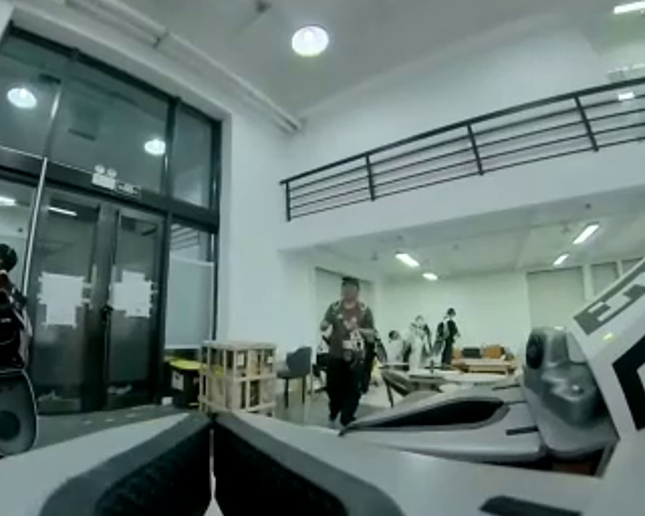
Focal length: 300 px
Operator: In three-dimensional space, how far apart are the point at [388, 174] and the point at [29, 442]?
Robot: Looks like 5.11 metres.
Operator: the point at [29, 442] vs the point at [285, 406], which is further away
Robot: The point at [285, 406] is further.
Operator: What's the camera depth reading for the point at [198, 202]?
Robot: Maybe 4.32 metres.
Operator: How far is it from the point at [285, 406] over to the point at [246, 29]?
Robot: ~5.37 metres
